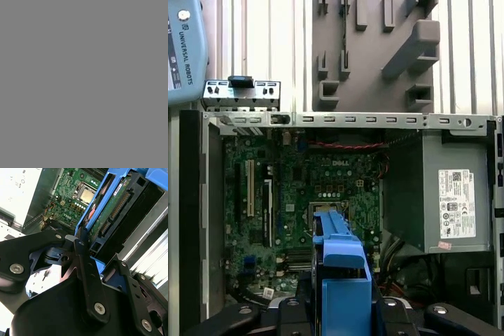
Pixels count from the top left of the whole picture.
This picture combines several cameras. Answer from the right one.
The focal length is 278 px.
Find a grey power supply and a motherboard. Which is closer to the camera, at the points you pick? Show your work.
Grey power supply: pixel (448, 200), depth: about 31.1 cm
Motherboard: pixel (301, 196), depth: about 43.5 cm
Comparison: 31.1 < 43.5
Closer to the camera: grey power supply
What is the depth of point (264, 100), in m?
0.32
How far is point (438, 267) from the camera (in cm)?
45.5
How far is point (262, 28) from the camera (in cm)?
45.5
